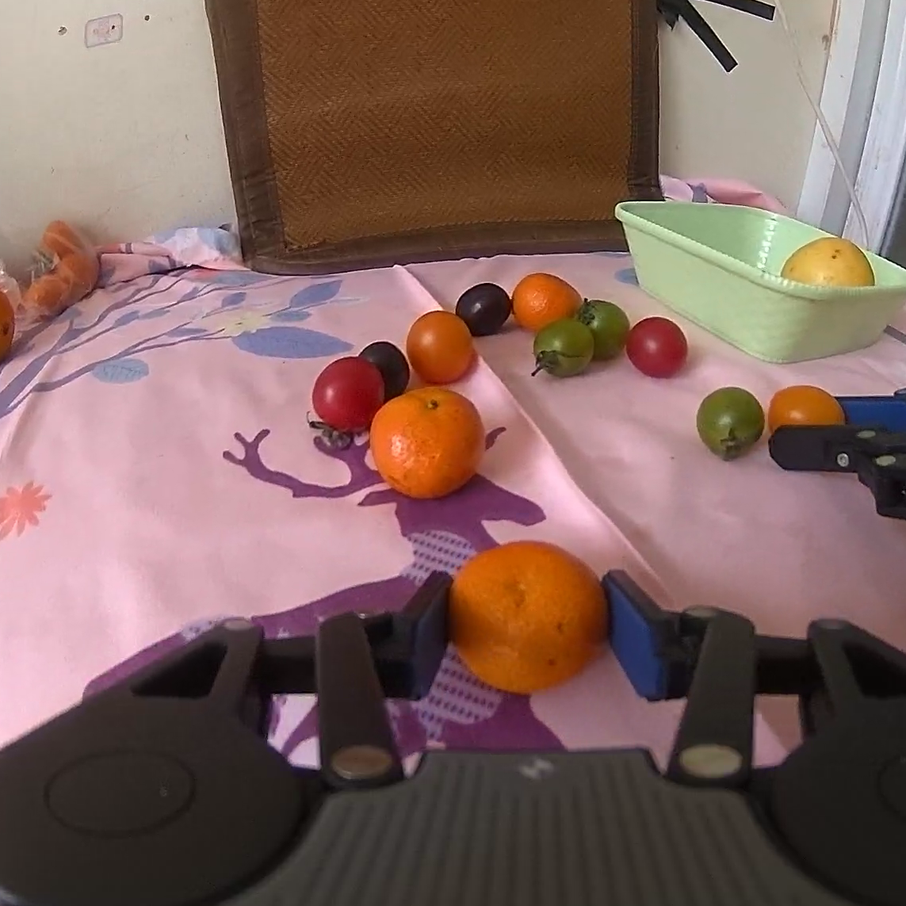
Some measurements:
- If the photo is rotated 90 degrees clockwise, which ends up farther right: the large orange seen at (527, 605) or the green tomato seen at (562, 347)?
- The green tomato.
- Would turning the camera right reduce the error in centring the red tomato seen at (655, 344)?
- Yes.
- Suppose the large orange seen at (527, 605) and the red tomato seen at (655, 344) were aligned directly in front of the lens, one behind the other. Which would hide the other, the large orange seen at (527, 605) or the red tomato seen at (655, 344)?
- The large orange.
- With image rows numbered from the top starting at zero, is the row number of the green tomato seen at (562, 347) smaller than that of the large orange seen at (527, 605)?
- Yes.
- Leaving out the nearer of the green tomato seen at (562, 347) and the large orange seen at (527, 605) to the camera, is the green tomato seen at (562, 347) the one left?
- Yes.
